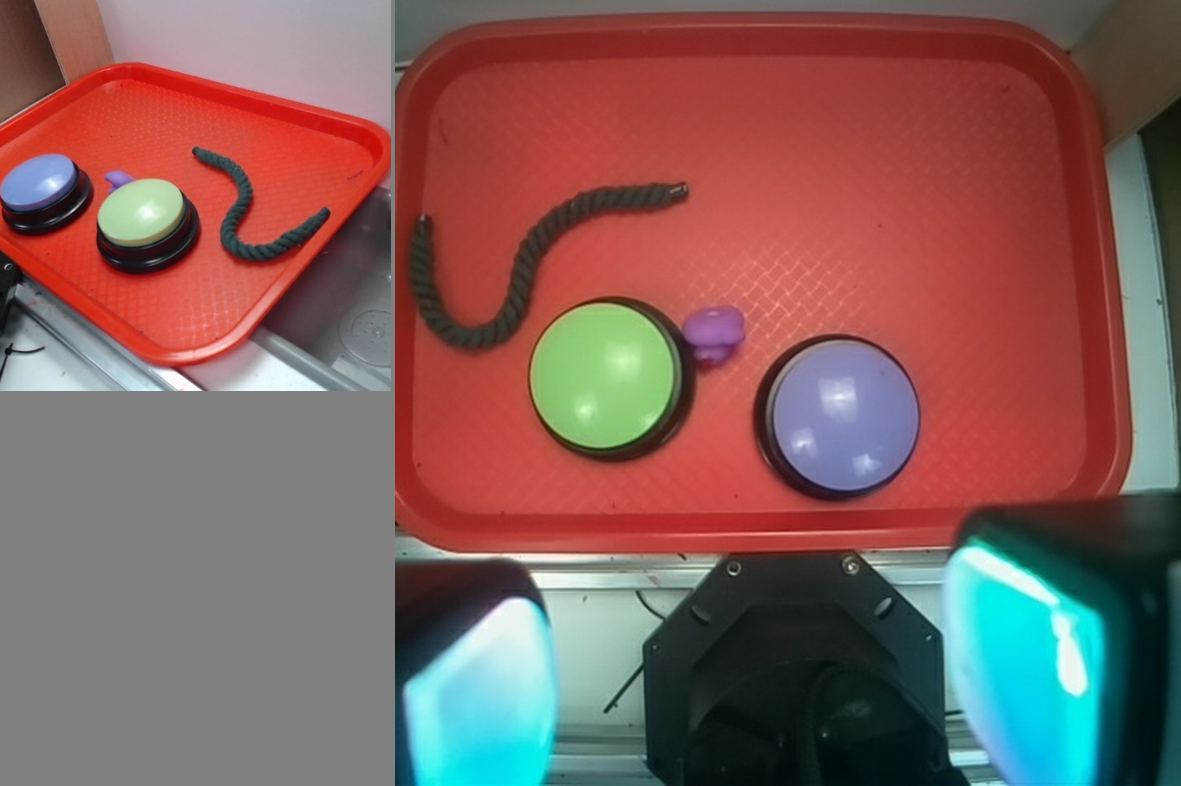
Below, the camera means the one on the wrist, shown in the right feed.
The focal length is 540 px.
How far off is the lavender-blue domed button at [837, 413] from whoever took this picture? about 26.9 centimetres
Would you mind estimating how wide the lavender-blue domed button at [837, 413] is? about 8.0 centimetres
How far should the jaws open to grab the green button at [600, 377]? about 7.3 centimetres
What's the z-distance of the red tray at [907, 163] from the camera? about 31.1 centimetres
